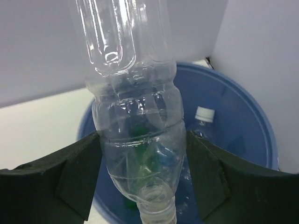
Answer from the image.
Q: Relative to the hand, does the open blue bin at (247, 107) fall on the left or right?
A: right
Q: How far should I advance the hand so its fingertips are level with the open blue bin at (247, 107)? A rough figure will do.
A: 87 mm
